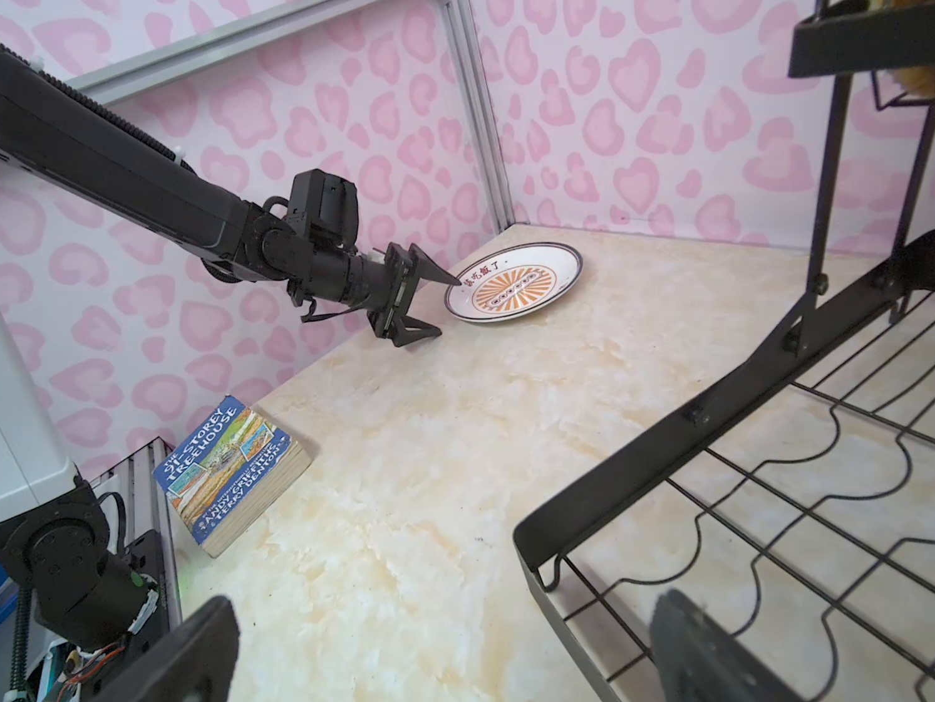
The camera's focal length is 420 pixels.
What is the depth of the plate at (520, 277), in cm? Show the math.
Physical size ≈ 20.1 cm
Edges: (445, 302), (581, 261)
Size in the image = √((581 − 445)² + (302 − 261)²) = 142 px
Distance from the camera = focal length × physical size / size in the image = 420 × 20.1 / 142 = 59.5 cm
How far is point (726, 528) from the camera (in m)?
0.281
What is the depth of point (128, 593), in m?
0.370
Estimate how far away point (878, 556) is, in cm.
23.8
